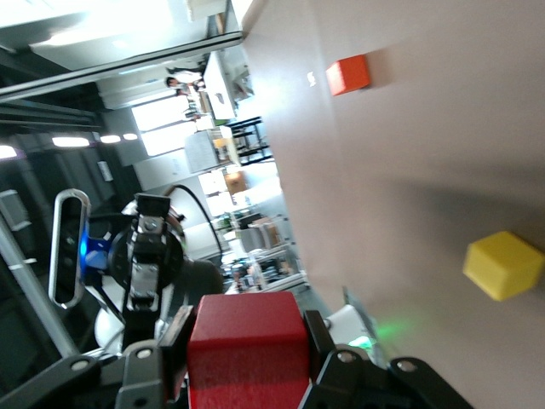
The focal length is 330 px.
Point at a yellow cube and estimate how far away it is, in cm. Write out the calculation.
Pixel: (502, 264)
Opposite edges: (485, 291), (519, 238)
Size in pixels = sqrt((519 - 485)^2 + (291 - 238)^2) = 63 px
Real size ≈ 7.0 cm
Depth = focal length * real size / size in pixels = 330 * 7.0 / 63 = 36.7 cm
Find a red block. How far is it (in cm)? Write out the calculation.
Pixel: (249, 342)
Opposite edges: (188, 350), (307, 350)
Size in pixels = 307 - 188 = 119 px
Real size ≈ 4.9 cm
Depth = focal length * real size / size in pixels = 330 * 4.9 / 119 = 13.6 cm
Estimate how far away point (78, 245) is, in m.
0.343
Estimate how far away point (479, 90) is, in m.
0.357
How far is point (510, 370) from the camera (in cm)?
44.7
